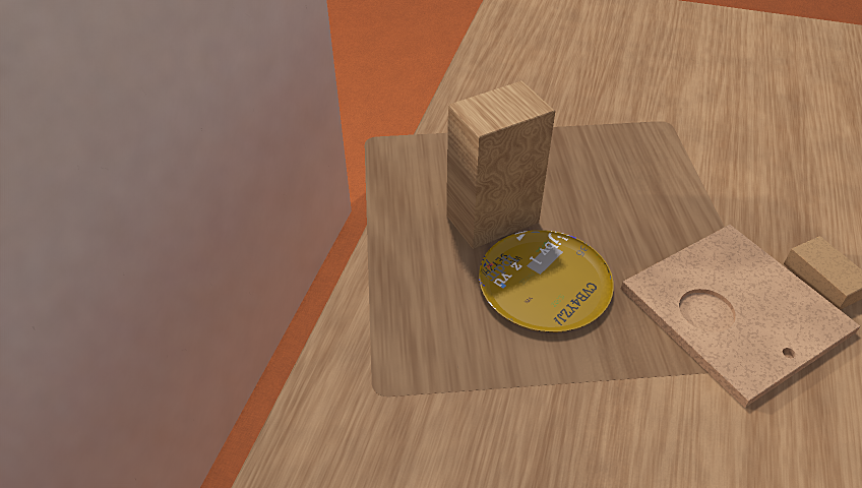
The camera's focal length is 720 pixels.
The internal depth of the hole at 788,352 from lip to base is 7 millimetres.
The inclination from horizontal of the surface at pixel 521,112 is 0°.
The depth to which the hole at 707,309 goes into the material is 5 millimetres.
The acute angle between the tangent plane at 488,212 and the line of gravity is 0°.
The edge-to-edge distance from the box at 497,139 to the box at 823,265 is 249 millimetres.
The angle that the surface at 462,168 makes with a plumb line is 0°.
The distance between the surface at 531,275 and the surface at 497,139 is 147 millimetres.
